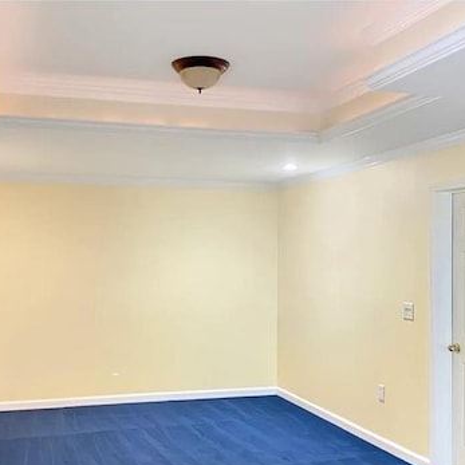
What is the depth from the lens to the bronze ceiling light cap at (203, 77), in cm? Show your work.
Edges: (171, 65), (229, 65)
Actual size across the line of sight: about 32.4 cm
Size in the image = 229 - 171 = 58 px
Focal length: about 610 px
Depth = focal length * actual size / size in the image = 610 * 32.4 / 58 = 340.8 cm
